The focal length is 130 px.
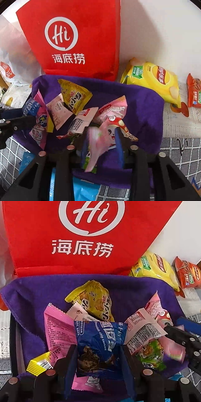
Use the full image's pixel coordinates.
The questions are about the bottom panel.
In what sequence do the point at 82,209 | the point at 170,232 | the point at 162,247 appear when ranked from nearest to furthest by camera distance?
the point at 82,209 < the point at 170,232 < the point at 162,247

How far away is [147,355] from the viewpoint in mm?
167

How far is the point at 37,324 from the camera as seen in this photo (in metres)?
0.18

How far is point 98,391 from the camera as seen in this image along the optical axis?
0.14 m

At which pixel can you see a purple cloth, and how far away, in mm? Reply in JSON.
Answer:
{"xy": [31, 295], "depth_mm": 194}

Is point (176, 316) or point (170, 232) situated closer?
point (176, 316)

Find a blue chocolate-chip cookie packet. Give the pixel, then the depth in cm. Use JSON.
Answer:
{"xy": [100, 337], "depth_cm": 11.0}

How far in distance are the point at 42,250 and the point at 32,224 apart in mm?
49

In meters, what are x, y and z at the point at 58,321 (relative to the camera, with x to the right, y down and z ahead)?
(-0.050, 0.023, 0.144)

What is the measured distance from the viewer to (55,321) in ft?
0.47

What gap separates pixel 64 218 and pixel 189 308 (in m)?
0.42

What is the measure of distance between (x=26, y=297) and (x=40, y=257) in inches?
2.75

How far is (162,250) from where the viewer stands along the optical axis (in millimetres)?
369

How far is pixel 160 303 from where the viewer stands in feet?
0.71

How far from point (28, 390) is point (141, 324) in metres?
0.16

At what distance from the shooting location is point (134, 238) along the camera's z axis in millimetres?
184

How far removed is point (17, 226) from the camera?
0.12 meters

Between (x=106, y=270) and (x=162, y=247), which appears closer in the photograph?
(x=106, y=270)

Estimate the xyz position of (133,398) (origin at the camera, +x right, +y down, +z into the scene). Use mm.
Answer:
(19, 55, 57)
